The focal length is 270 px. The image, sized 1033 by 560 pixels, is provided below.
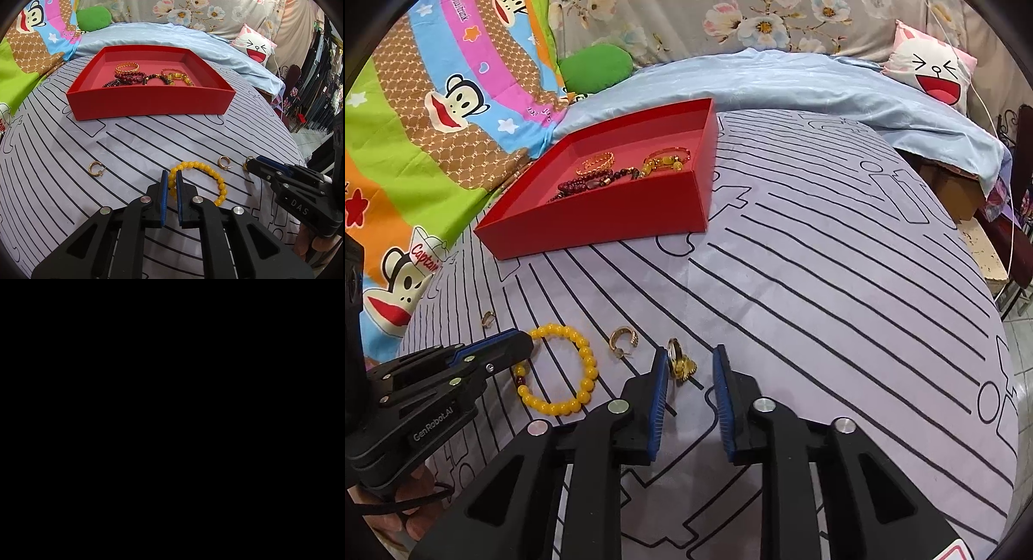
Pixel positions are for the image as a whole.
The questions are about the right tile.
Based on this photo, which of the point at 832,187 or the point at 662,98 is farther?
the point at 662,98

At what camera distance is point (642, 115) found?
0.319 m

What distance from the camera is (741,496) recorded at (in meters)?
0.088

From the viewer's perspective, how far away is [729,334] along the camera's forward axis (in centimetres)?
13.9

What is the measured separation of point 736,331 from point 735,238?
7.1cm

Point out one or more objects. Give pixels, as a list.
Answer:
- gold ring [677,362]

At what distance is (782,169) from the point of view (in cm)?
22.5

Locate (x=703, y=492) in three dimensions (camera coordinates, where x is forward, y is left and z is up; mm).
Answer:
(92, -5, -88)

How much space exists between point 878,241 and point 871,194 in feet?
0.196

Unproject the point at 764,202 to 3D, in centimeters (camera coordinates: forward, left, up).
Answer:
(19.8, -5.9, 6.9)

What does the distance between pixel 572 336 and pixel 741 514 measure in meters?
0.139

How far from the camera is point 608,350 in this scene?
0.149 m

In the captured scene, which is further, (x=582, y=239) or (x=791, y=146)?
(x=791, y=146)

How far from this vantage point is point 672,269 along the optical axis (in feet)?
0.576

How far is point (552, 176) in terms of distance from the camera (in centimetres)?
32.5

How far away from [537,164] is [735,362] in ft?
1.154

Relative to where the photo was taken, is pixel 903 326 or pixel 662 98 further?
pixel 662 98

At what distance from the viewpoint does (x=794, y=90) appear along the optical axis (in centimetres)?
36.5
